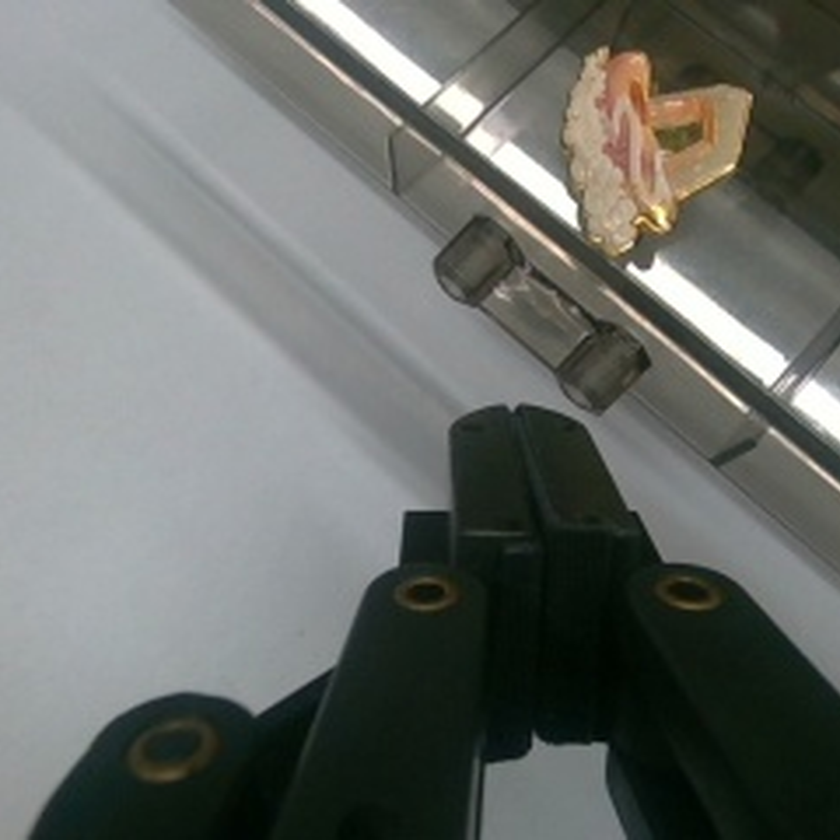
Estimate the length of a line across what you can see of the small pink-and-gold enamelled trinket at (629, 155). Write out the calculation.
Real size ~ 2.7 cm
Edge pixels: (564, 132), (712, 185)
Apparent size = sqrt((712 - 564)**2 + (185 - 132)**2) = 157 px
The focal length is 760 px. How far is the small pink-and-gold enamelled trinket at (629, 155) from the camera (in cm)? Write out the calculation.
Depth = focal length * real size / apparent size = 760 * 2.7 / 157 = 13.1 cm
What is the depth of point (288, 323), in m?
0.16
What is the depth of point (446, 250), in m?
0.12
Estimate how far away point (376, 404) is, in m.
0.15
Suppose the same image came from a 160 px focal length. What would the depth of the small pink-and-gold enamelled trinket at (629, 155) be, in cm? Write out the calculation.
Depth = focal length * real size / apparent size = 160 * 2.7 / 157 = 2.8 cm
